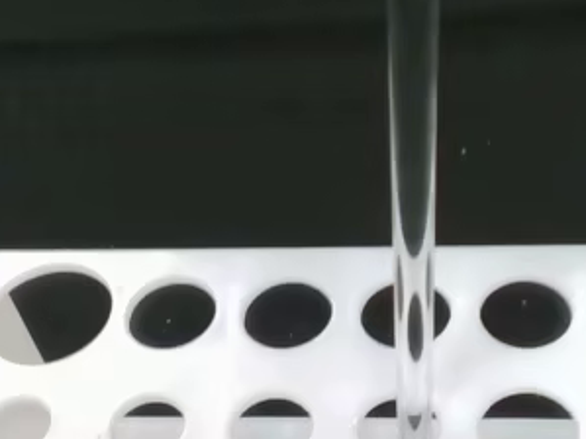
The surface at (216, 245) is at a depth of 42.4 cm.
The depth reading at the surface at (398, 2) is 18.1 cm.
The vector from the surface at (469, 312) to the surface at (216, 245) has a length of 16.0 cm.
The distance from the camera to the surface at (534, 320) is 30.2 cm.
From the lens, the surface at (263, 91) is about 47.5 cm away.
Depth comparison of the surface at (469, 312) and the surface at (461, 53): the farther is the surface at (461, 53).
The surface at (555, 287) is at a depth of 28.2 cm.
